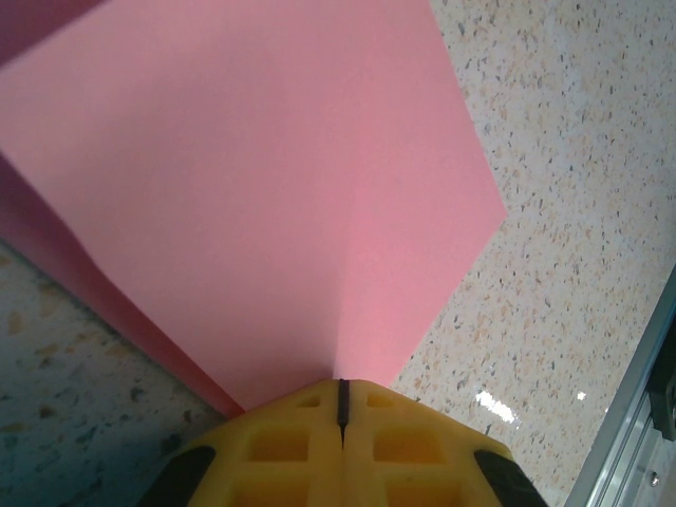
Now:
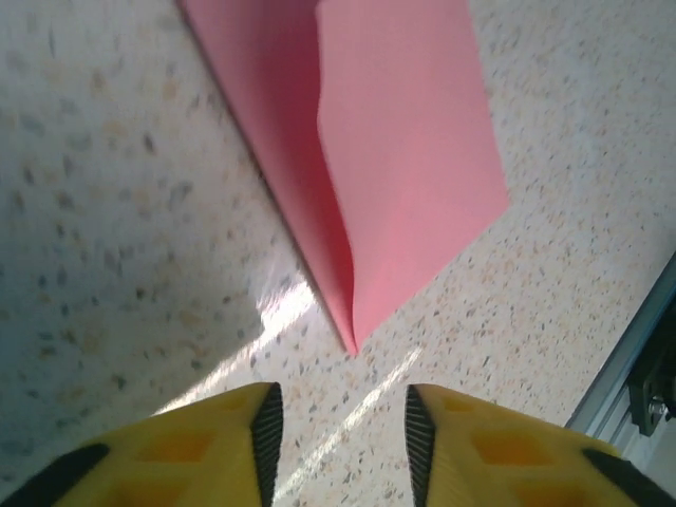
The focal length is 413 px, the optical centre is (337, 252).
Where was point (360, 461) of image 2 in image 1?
out of view
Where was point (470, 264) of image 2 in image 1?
[459, 325]
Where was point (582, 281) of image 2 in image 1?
[594, 298]
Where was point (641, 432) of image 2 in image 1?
[664, 437]
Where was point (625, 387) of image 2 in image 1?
[645, 395]
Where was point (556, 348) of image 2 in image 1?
[569, 382]
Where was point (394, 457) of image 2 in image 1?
out of view
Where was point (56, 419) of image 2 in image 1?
out of view
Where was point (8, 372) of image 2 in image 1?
out of view
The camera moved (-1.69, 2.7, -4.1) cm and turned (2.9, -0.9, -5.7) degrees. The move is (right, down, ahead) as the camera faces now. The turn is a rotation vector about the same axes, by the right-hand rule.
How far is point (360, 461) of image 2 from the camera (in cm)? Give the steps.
Same point in image 1: out of view, so can't triangulate
Depth ≈ 14.2 cm
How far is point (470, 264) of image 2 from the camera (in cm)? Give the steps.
Same point in image 1: (459, 325)
Lens distortion: small
With the camera's turn undone = (459, 325) rotated by (-2.9, 0.9, 5.7) degrees = (458, 359)
Shift in y = 359 − 264 = 95 px
Pixels from centre = 359 − 252 = 107 px
Depth = (focal length × move down − pixels from centre × move ahead) / shift = (413 × 2.7 − 107 × (-4.1)) / 95 = (1115.1 − (-438.7)) / 95 = 1553.8 / 95 = 16.4 cm
